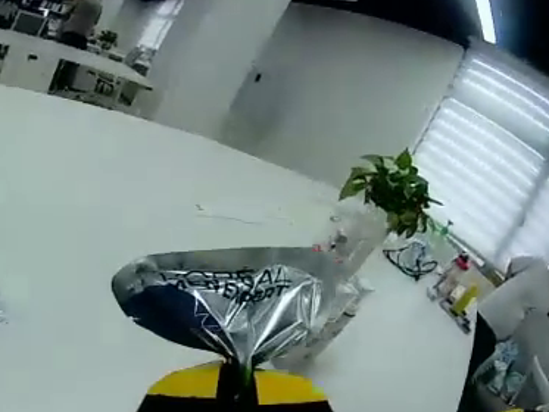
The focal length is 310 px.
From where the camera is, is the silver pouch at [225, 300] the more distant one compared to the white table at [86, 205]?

No

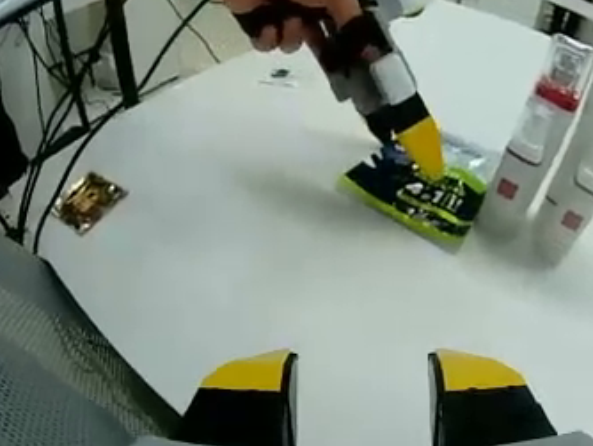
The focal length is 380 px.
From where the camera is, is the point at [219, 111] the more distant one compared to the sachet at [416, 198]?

Yes

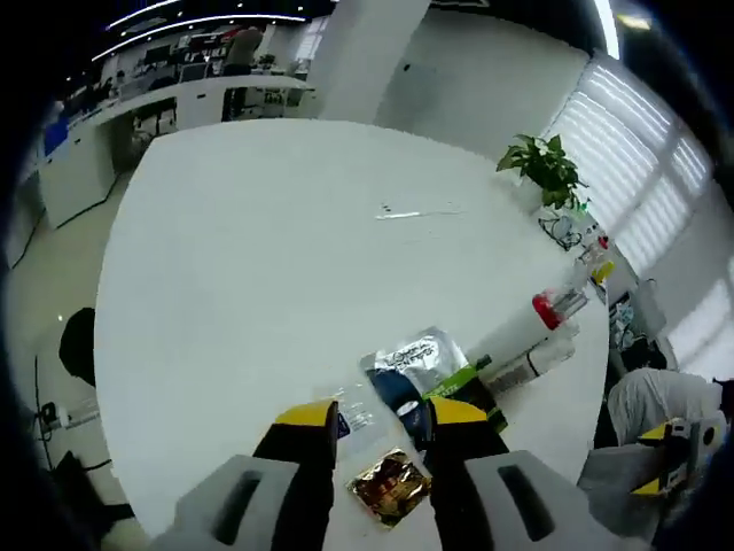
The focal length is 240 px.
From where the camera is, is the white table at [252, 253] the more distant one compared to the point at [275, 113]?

No

